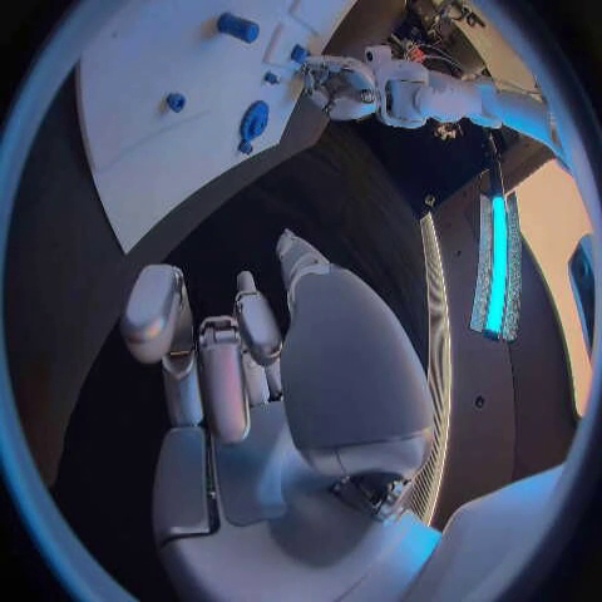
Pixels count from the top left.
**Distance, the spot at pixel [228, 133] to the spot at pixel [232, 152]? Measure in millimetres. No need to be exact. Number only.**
43

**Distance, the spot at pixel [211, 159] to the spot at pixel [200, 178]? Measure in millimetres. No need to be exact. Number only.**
29

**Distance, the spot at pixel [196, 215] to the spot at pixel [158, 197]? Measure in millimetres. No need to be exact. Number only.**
124

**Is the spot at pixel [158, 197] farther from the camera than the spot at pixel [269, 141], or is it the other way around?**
spot at pixel [269, 141]

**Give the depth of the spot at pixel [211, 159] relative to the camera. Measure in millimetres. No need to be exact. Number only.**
203

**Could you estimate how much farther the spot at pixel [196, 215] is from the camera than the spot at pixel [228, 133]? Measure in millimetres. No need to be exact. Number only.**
79

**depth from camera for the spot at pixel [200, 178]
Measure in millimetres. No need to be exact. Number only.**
209

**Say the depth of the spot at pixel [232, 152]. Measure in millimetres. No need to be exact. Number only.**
236

